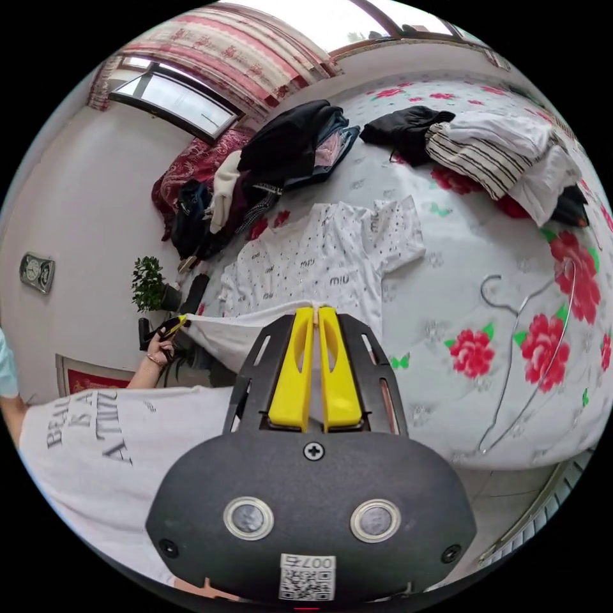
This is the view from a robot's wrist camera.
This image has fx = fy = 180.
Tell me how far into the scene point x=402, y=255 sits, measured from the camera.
Along the camera's viewing axis, point x=402, y=255 is 33.0cm out.
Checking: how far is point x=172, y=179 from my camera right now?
Point x=172, y=179 has a depth from the camera of 97.3cm.
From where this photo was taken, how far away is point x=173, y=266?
Point x=173, y=266 is at a depth of 137.7cm.
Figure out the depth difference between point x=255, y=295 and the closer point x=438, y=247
Relative to point x=438, y=247, point x=255, y=295 is further back by 30.8cm.
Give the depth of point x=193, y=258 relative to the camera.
Point x=193, y=258 is at a depth of 117.4cm.
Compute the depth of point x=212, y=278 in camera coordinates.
Point x=212, y=278 sits 91.7cm from the camera.
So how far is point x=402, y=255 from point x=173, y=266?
The distance from point x=402, y=255 to point x=173, y=266 is 182.8cm.
